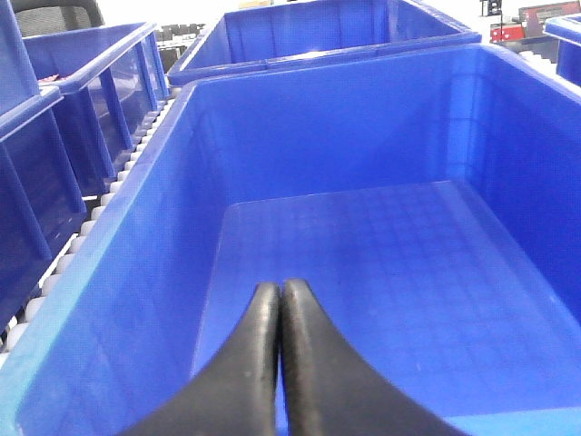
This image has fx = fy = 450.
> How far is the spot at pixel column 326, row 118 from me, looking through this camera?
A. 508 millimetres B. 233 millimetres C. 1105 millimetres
A. 508 millimetres
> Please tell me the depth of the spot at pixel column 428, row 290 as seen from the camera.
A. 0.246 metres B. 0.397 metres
B. 0.397 metres
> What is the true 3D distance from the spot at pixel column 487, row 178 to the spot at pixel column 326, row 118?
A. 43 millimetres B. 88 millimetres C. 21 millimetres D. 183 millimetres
D. 183 millimetres
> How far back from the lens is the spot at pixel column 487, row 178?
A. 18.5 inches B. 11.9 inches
A. 18.5 inches
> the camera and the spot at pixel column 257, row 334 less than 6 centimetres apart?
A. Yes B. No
B. No
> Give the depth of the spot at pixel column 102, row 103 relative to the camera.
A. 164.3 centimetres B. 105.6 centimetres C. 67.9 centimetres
C. 67.9 centimetres
